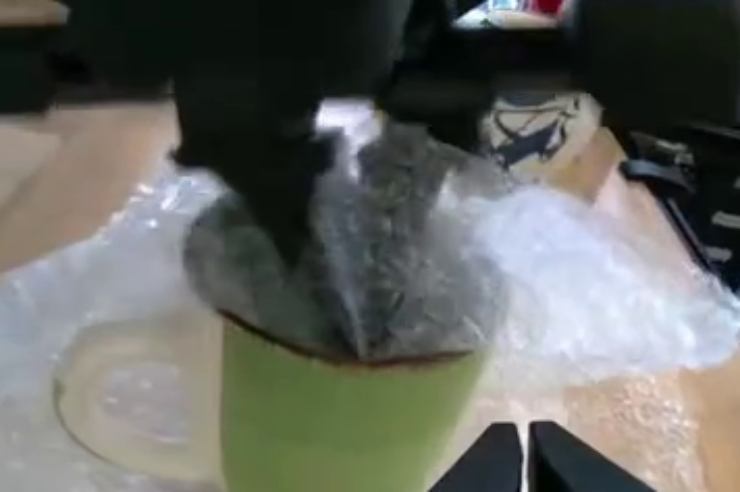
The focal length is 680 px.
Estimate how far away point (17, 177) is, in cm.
34.8
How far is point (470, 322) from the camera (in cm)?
16.2
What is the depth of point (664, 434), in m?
0.326
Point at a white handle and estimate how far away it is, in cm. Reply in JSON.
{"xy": [173, 341], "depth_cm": 17.1}
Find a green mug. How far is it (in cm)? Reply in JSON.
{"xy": [321, 430], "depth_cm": 16.5}
